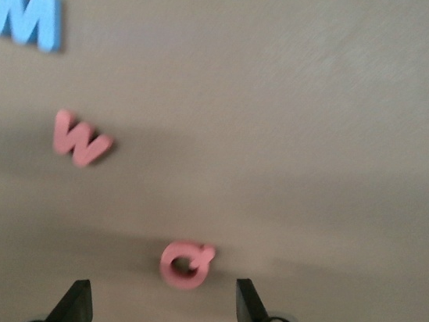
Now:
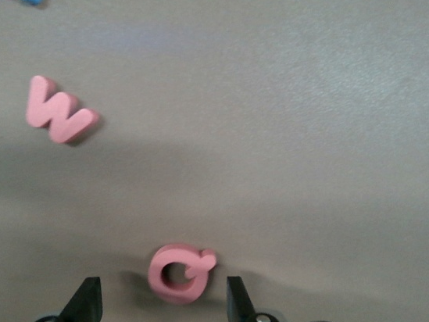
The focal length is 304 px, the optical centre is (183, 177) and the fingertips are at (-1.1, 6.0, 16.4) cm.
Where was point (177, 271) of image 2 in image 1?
[183, 262]
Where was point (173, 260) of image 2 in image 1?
[179, 254]
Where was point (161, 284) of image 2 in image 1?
[170, 274]
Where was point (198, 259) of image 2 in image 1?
[200, 252]
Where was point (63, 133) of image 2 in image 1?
[85, 157]
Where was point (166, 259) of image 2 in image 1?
[174, 254]
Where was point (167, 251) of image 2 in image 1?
[174, 247]
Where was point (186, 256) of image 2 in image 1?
[190, 251]
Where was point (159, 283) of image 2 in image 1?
[169, 273]
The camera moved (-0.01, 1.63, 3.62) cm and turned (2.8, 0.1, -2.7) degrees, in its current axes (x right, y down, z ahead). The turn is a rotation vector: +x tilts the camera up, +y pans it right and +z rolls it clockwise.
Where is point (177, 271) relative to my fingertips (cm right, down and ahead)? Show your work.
Same point in image 1: (183, 262)
Lens distortion: small
With the camera's turn undone = (183, 262) rotated by (-2.8, -0.1, 2.7) degrees = (178, 278)
Disparity in y = 278 - 271 = 7 px, too small to triangulate
Estimated depth ≈ 16.8 cm
Right of the camera = (x - centre x) · depth / focal length = (177 - 183) · 16.8 / 304 = -0.3 cm
Down from the camera = (y - centre y) · depth / focal length = (271 - 177) · 16.8 / 304 = 5.2 cm
Offset = (right, down, depth) - fingertips = (-0.3, 5.2, 16.8) - (-1.1, 6.0, 16.4) = (0.8, -0.8, 0.4) cm
Between the fingers? maybe
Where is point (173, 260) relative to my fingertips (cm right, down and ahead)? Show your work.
Same point in image 1: (179, 254)
Lens distortion: small
With the camera's turn undone = (179, 254) rotated by (-2.8, -0.1, 2.7) degrees = (174, 270)
Disparity in y = 270 - 260 = 10 px
Pixels from centre = 270 - 177 = 93 px
Depth = (focal length · move down - pixels from centre · move ahead) / disparity = (304 · 1.63 - 93 · 3.62) / 10 = (495.52 - 336.66) / 10 = 158.86 / 10 = 15.9 cm
Right of the camera = (x - centre x) · depth / focal length = (173 - 183) · 15.9 / 304 = -0.5 cm
Down from the camera = (y - centre y) · depth / focal length = (260 - 177) · 15.9 / 304 = 4.3 cm
Offset = (right, down, depth) - fingertips = (-0.5, 4.3, 15.9) - (-1.1, 6.0, 16.4) = (0.6, -1.7, -0.5) cm
Between the fingers? maybe
